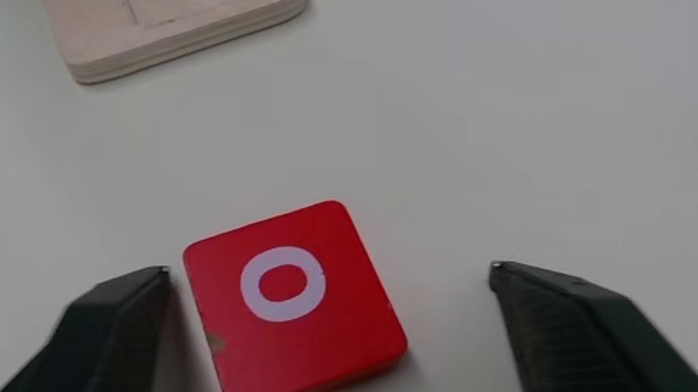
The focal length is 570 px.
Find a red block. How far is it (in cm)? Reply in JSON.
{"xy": [300, 320], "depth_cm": 9.9}
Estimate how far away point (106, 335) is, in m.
0.07
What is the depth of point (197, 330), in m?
0.11
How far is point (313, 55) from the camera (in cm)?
13.9
